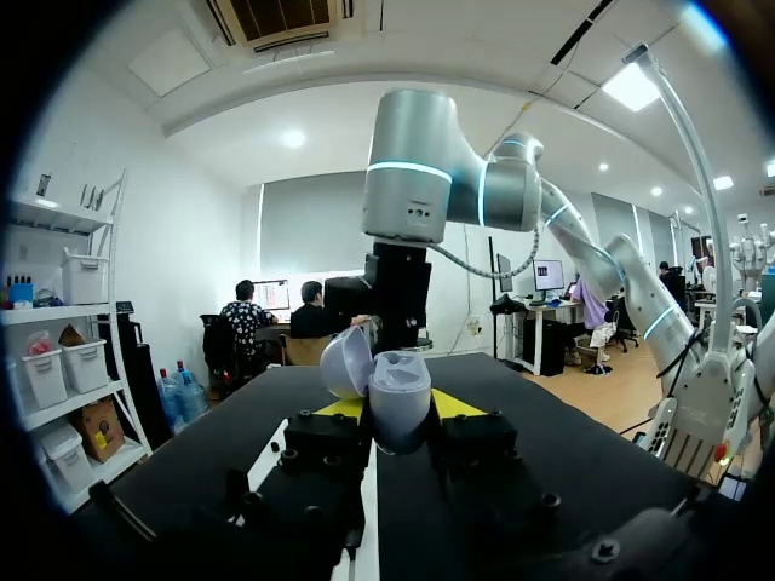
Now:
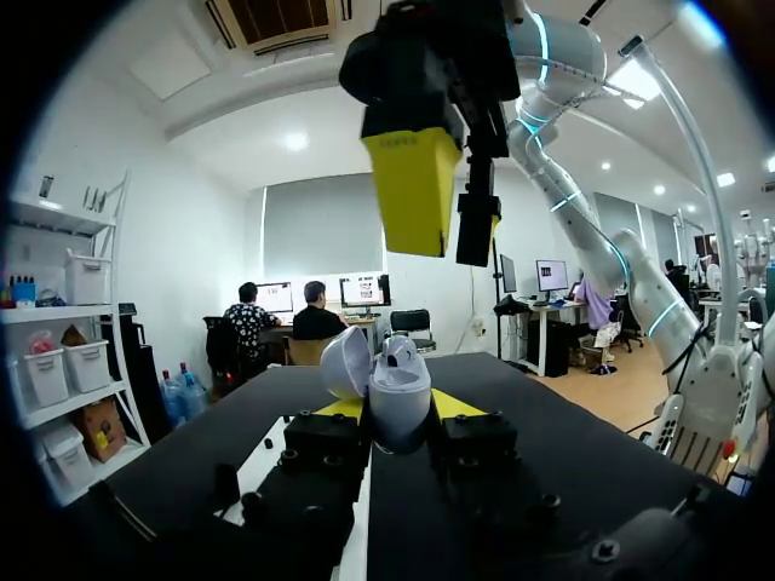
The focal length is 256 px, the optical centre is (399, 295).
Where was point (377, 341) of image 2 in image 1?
[373, 340]
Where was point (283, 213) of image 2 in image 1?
[281, 210]
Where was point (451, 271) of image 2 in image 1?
[447, 270]
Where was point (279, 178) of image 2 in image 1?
[276, 175]
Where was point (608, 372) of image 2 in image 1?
[603, 371]
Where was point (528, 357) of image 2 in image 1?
[524, 356]
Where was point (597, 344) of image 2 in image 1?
[592, 343]
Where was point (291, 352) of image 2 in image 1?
[288, 351]
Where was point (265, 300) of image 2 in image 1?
[262, 298]
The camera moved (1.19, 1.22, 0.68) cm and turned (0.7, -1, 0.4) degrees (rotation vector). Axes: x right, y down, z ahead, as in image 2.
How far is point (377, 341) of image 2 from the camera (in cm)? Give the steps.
Match in image 1: (373, 340)
Lens distortion: small
Corrected for the turn = (373, 340) rotated by (-0.7, 1, -0.4) degrees = (378, 343)
Parallax in y = 343 − 341 = 2 px, too small to triangulate
Depth by eye ≈ 264.5 cm
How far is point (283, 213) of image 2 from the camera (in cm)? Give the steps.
Match in image 1: (281, 210)
Lens distortion: too large to triangulate
Depth by eye ≈ 292.4 cm
